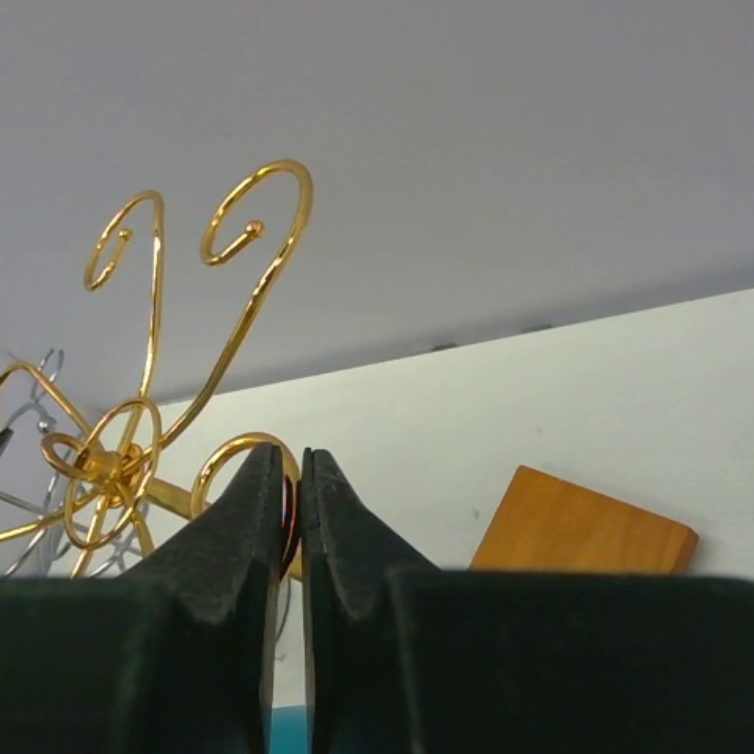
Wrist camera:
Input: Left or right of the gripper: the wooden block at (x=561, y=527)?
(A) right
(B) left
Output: A
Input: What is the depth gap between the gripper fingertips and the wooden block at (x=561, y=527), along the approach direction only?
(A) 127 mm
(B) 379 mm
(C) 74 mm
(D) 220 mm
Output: A
